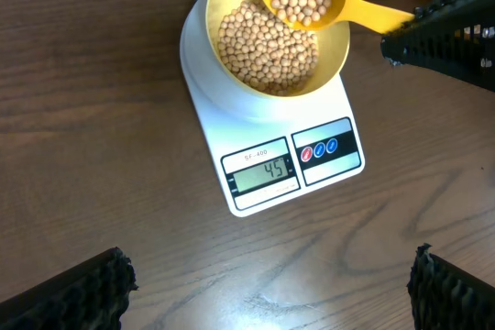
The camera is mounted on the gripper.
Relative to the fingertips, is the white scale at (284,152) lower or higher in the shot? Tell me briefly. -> The white scale at (284,152) is higher in the shot.
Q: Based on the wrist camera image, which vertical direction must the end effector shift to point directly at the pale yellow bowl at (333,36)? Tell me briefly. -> That's a move up.
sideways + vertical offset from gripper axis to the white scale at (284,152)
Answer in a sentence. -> Move the gripper 1.1 centimeters to the right and 4.6 centimeters down.
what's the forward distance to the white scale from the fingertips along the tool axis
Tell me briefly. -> Approximately 19.9 centimeters.
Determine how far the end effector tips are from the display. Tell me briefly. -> The gap is 19.8 centimeters.
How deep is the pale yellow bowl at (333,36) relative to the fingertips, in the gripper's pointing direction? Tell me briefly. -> The pale yellow bowl at (333,36): 21.8 centimeters.
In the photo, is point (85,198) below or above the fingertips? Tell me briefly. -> Point (85,198) appears above the fingertips in the photo.
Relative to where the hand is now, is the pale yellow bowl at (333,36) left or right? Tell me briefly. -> Going by the photo, right.
